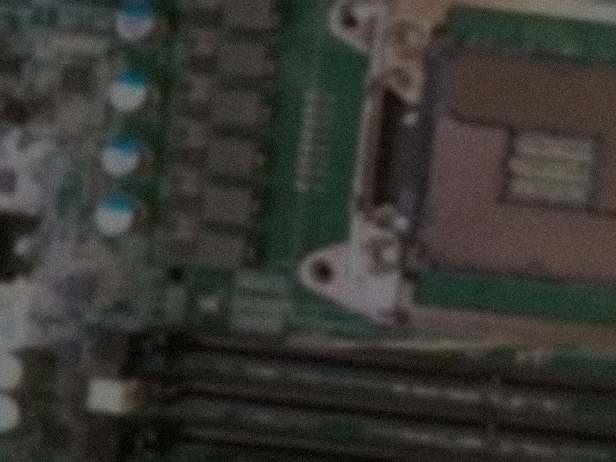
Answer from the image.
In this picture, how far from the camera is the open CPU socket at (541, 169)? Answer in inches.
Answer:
Approximately 8 in
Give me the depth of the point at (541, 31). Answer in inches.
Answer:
Approximately 8 in
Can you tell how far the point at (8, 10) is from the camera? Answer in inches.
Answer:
Approximately 9 in
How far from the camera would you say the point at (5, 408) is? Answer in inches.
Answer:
Approximately 8 in
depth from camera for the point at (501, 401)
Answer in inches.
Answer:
Approximately 8 in
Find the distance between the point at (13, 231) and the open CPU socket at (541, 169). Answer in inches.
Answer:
Approximately 5 in
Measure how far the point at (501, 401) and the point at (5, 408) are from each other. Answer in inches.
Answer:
Approximately 4 in
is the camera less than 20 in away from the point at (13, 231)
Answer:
Yes
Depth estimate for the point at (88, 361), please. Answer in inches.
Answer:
Approximately 8 in
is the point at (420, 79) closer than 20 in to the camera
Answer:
Yes
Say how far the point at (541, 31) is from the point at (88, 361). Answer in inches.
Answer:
Approximately 5 in
